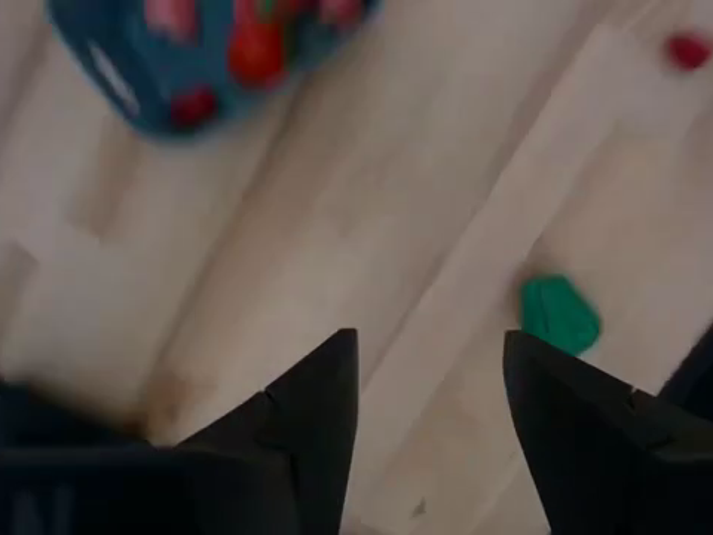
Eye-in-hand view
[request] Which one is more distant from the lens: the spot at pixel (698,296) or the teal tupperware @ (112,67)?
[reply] the spot at pixel (698,296)
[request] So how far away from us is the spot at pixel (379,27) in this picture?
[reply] approx. 29.0 centimeters
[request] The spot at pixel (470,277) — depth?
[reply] approx. 32.7 centimeters
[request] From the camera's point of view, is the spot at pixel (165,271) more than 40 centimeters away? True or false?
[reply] false
